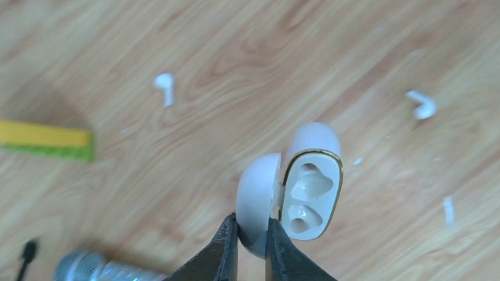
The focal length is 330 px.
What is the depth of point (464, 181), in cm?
32.9
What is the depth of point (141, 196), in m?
0.351
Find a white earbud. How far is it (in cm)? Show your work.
Location: (426, 110)
Endpoints: (416, 91), (428, 117)
Size in the image = √((428 - 416)² + (117 - 91)²) = 29 px
Physical size ≈ 2.8 cm
Distance from the camera = focal length × physical size / size in the image = 330 × 2.8 / 29 = 31.9 cm
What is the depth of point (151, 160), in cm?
34.6
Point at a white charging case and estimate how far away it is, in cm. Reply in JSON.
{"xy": [296, 199], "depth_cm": 13.8}
